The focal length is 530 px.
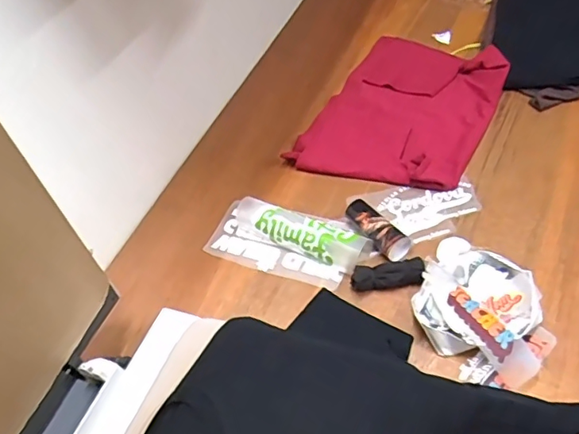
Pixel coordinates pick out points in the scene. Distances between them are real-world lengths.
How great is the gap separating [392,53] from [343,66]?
13.0cm

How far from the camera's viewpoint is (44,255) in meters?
0.654

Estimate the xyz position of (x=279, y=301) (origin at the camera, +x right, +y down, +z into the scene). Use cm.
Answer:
(-1.6, 15.0, 93.3)

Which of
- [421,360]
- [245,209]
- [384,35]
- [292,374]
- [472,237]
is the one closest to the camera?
[292,374]

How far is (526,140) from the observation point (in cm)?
108.7

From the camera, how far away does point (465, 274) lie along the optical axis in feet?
2.854

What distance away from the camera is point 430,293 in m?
0.840

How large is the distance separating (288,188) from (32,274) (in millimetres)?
572

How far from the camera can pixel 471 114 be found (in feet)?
3.793

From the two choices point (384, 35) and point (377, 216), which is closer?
point (377, 216)

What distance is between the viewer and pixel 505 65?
3.920 ft

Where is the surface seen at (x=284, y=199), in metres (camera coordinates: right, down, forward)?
(-0.007, -0.036, 1.125)

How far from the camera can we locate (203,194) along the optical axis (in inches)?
44.50

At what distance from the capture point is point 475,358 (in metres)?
0.782

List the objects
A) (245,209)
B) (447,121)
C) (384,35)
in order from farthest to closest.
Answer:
(384,35) > (447,121) > (245,209)

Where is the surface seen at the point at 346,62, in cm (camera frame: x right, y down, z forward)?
(15.2, -40.2, 137.6)

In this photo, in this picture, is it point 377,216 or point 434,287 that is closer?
point 434,287

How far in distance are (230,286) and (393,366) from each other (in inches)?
14.20

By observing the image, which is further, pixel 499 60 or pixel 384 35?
pixel 384 35

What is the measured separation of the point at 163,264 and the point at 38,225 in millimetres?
449

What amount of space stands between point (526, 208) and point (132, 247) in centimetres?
77.9

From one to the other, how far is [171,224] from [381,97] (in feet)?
1.826

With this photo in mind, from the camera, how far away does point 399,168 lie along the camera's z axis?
41.85 inches
